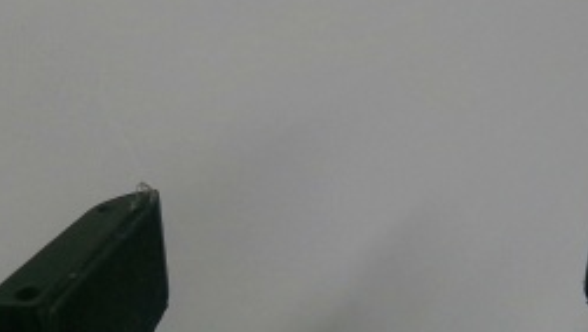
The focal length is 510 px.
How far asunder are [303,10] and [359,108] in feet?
0.255

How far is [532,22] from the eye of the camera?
249 millimetres

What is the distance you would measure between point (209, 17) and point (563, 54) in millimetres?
173

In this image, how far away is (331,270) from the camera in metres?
0.167

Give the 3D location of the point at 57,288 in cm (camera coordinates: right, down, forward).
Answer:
(-3.1, 1.6, 6.7)

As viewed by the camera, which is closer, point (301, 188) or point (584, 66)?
point (301, 188)

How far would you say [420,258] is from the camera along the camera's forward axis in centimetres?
16.7

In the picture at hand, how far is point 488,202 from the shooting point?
181mm

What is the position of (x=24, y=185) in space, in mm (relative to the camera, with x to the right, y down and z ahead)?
(-102, 8, 197)

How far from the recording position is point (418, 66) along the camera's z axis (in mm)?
231

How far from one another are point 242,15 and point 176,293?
0.507 ft

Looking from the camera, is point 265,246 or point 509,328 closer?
point 509,328

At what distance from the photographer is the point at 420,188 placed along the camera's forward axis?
0.612ft

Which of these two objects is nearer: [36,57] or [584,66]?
[584,66]

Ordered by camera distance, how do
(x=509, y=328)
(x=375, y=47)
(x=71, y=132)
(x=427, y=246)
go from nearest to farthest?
(x=509, y=328) → (x=427, y=246) → (x=71, y=132) → (x=375, y=47)

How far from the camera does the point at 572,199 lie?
17.9 cm

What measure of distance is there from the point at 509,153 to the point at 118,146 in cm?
15.5

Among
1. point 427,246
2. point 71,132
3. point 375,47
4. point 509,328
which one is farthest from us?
point 375,47

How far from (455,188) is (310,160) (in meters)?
0.056

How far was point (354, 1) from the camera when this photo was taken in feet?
0.879

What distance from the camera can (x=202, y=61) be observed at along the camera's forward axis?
0.790 feet

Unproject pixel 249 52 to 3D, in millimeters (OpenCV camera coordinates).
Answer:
(-21, -53, 244)
